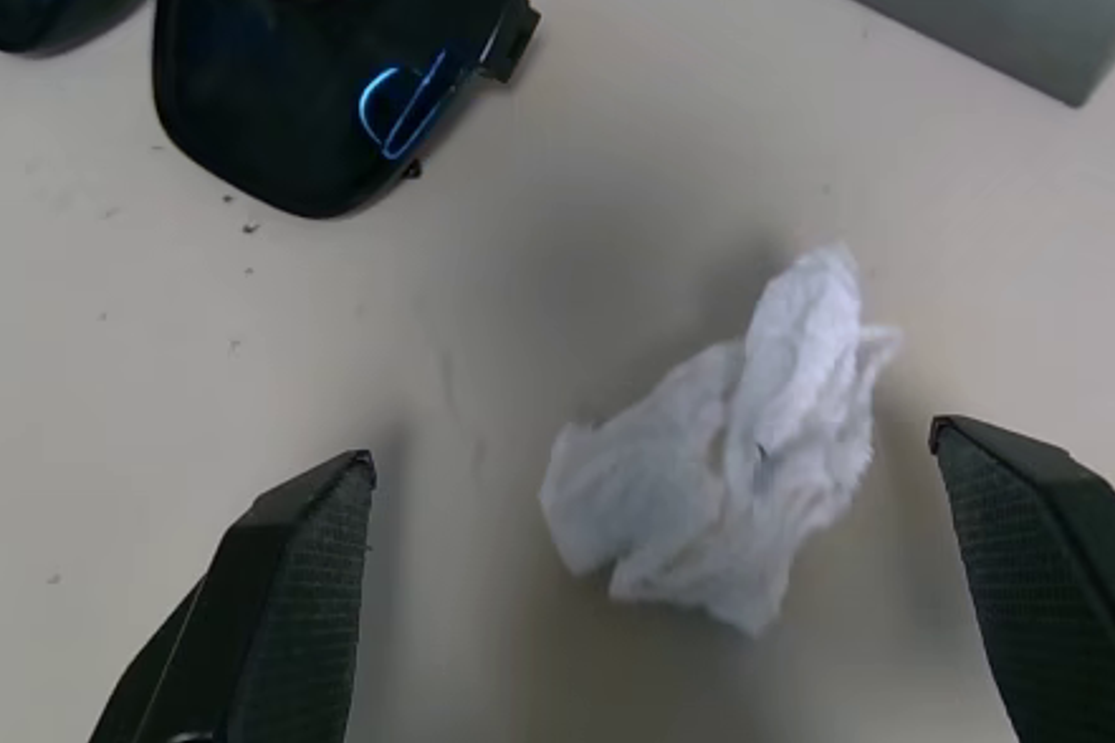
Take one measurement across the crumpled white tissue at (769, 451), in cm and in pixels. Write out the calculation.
Physical size ≈ 4.9 cm
Opposite edges: (612, 566), (882, 370)
Size in pixels = sqrt((882 - 612)^2 + (566 - 370)^2) = 334 px
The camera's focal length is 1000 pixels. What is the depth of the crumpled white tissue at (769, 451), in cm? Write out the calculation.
Distance from the camera = focal length * physical size / size in pixels = 1000 * 4.9 / 334 = 14.7 cm
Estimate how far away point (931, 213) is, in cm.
16.5
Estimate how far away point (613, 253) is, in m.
0.17
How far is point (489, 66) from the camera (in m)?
0.17
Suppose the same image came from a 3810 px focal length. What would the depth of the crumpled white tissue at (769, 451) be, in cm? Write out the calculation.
Distance from the camera = focal length * physical size / size in pixels = 3810 * 4.9 / 334 = 55.9 cm
